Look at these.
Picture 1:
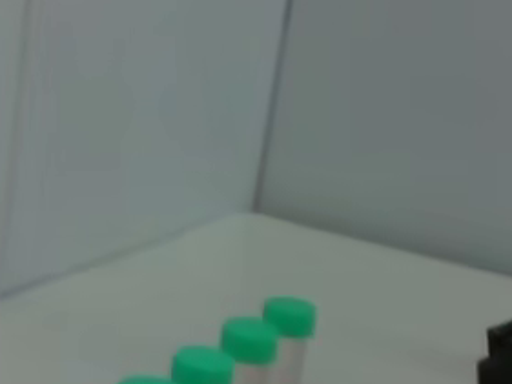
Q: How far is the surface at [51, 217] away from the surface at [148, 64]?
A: 135mm
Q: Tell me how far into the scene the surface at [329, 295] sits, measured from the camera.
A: 818mm
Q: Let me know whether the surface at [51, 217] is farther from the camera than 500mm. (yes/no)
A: yes
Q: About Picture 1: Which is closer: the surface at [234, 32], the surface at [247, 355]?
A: the surface at [247, 355]
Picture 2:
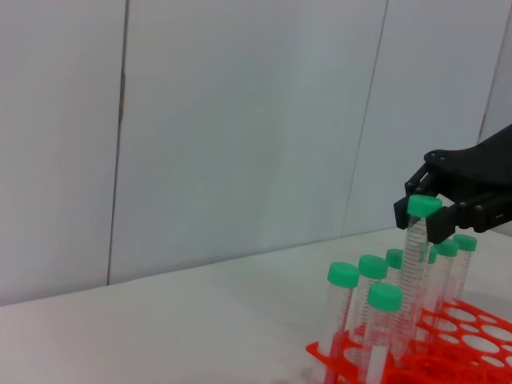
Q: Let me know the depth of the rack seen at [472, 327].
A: 440mm
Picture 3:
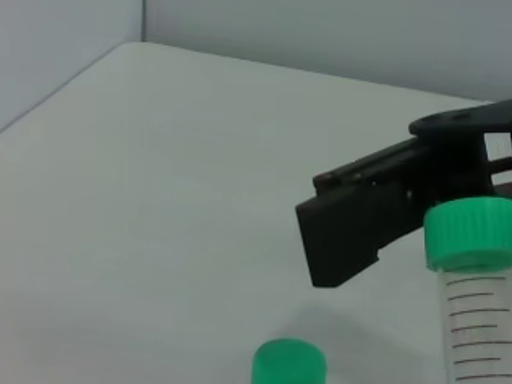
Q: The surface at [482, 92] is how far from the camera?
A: 790mm
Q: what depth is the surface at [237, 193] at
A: 606mm
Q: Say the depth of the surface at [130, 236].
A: 548mm
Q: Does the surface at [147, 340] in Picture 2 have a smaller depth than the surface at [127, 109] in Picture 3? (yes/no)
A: yes
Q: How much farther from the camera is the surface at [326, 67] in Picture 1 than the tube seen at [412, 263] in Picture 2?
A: 629mm
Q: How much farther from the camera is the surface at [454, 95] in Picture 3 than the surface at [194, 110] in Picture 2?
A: 258mm
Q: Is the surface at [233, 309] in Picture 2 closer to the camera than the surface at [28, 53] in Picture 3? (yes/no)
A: yes
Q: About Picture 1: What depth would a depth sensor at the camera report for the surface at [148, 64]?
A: 789mm
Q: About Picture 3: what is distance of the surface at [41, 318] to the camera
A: 474mm
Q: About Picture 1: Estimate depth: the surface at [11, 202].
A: 687mm
